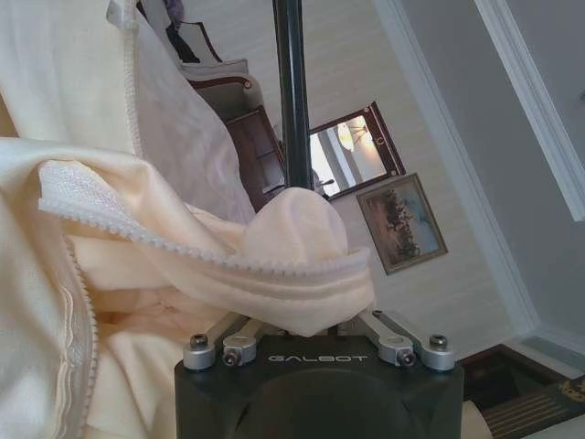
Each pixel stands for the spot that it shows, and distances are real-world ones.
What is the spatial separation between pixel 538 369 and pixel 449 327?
77.2cm

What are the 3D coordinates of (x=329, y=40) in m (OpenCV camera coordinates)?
(0.407, -1.795, 3.518)

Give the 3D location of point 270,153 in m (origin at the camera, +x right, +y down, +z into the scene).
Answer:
(-0.151, -0.572, 2.974)

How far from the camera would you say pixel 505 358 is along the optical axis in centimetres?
309.6

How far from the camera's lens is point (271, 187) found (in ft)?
9.611

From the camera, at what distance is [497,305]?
10.889ft

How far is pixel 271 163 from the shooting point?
2969 millimetres

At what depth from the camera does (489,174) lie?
10.257 ft

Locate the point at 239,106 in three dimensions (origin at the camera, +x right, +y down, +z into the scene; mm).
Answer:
(-433, -1015, 3138)

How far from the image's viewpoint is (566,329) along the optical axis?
2939 millimetres

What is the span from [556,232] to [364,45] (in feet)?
7.775

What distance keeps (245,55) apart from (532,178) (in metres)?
2.757

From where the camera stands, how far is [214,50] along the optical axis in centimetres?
352.8

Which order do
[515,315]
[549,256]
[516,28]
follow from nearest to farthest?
1. [516,28]
2. [549,256]
3. [515,315]

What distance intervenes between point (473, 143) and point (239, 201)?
2.805 meters

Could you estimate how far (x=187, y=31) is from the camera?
3.453m

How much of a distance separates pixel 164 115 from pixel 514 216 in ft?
10.667

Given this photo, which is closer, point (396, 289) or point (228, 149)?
point (228, 149)

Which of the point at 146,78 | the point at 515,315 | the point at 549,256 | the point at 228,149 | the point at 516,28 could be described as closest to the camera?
the point at 146,78

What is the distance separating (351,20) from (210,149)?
3196 millimetres

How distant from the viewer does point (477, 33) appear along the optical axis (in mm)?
2581

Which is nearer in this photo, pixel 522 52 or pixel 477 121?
pixel 522 52

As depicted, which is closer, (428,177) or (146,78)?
(146,78)
